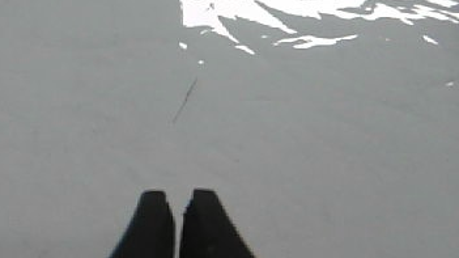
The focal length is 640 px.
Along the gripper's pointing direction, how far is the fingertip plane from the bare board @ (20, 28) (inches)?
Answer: Estimated 4.6 in.
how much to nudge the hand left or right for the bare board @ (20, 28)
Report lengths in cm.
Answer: 5.2 cm left.
